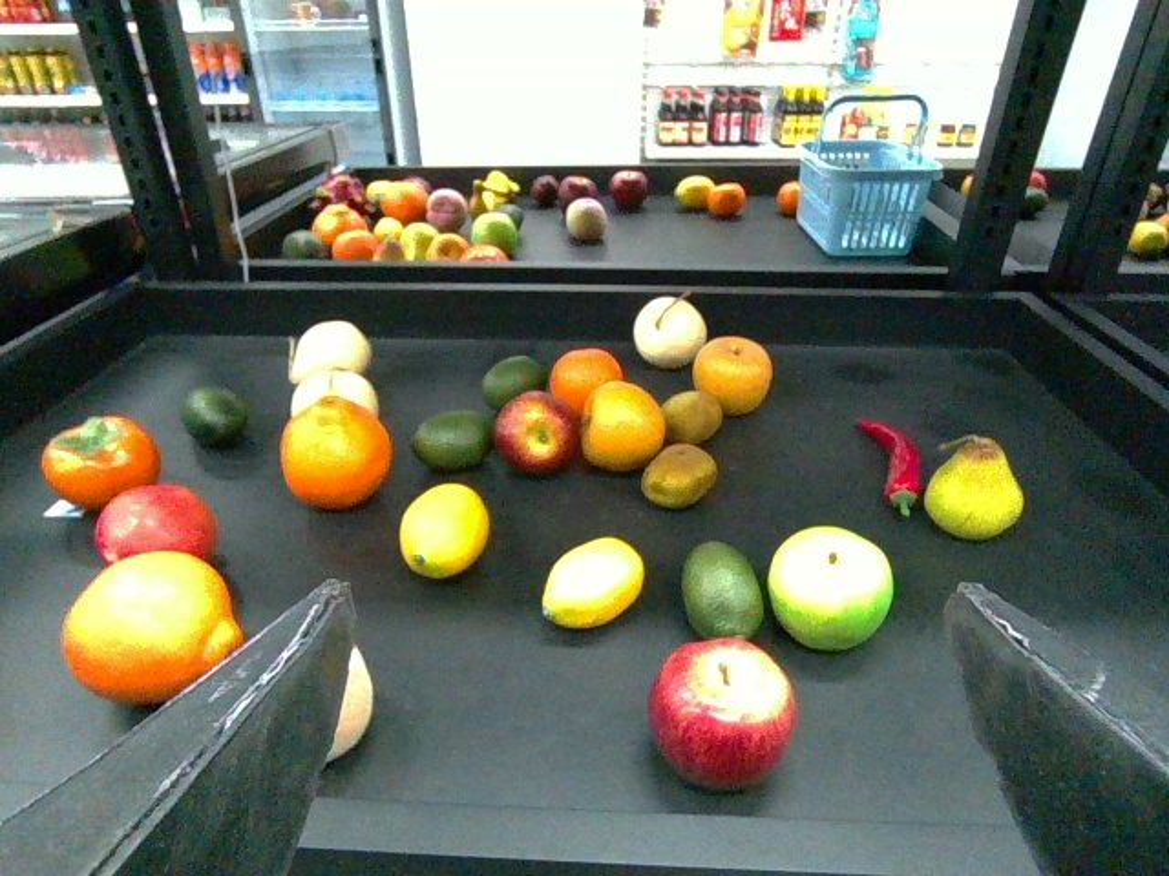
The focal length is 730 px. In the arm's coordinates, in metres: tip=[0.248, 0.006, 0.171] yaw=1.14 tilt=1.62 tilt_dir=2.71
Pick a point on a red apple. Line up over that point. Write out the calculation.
Red apple: at (720, 709)
Where the gripper would land: below the image
Gap right in the image ≈ 0.059 m
Gap up in the image ≈ 0.214 m
Image right, in the arm's axes = (cos(yaw), sin(yaw)) = (cos(1.14), sin(1.14)) = (0.418, 0.909)
Image up, in the arm's axes = (-sin(yaw), cos(yaw)) = (-0.909, 0.418)
Move = gap right × image right + gap up × image up = 0.059 × (0.418, 0.909) + 0.214 × (-0.909, 0.418) = (-0.170, 0.143) m
Goal = tip + move = (0.248, 0.006) + (-0.170, 0.143) = (0.078, 0.149) m
Distance to move = √((-0.170)² + 0.143²) = 0.222 m
Lined up already (within 0.02 m)? 0.222 ≥ 0.02, so no
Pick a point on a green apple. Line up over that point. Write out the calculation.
Green apple: at (828, 586)
Where the gripper would land: below the image
Gap right in the image ≈ 0.152 m
Gap up in the image ≈ 0.327 m
Image right, in the arm's axes = (cos(yaw), sin(yaw)) = (cos(1.14), sin(1.14)) = (0.418, 0.909)
Image up, in the arm's axes = (-sin(yaw), cos(yaw)) = (-0.909, 0.418)
Move = gap right × image right + gap up × image up = 0.152 × (0.418, 0.909) + 0.327 × (-0.909, 0.418) = (-0.234, 0.275) m
Goal = tip + move = (0.248, 0.006) + (-0.234, 0.275) = (0.014, 0.281) m
Distance to move = √((-0.234)² + 0.275²) = 0.361 m
Lined up already (within 0.02 m)? 0.361 ≥ 0.02, so no
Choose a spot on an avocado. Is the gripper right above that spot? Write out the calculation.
Avocado: at (720, 590)
Where the gripper would land: below the image
Gap right in the image ≈ 0.080 m
Gap up in the image ≈ 0.341 m
Image right, in the arm's axes = (cos(yaw), sin(yaw)) = (cos(1.14), sin(1.14)) = (0.418, 0.909)
Image up, in the arm's axes = (-sin(yaw), cos(yaw)) = (-0.909, 0.418)
Move = gap right × image right + gap up × image up = 0.080 × (0.418, 0.909) + 0.341 × (-0.909, 0.418) = (-0.277, 0.215) m
Goal = tip + move = (0.248, 0.006) + (-0.277, 0.215) = (-0.029, 0.221) m
Distance to move = √((-0.277)² + 0.215²) = 0.351 m
Lined up (within 0.02 m)? 0.351 ≥ 0.02, so no
